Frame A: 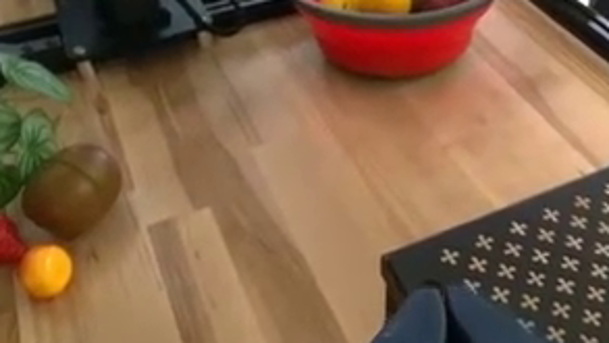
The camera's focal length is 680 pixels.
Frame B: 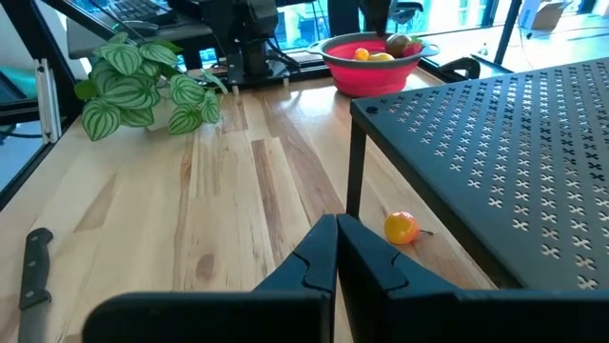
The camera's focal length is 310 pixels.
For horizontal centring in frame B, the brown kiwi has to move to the left.
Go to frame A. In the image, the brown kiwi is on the left.
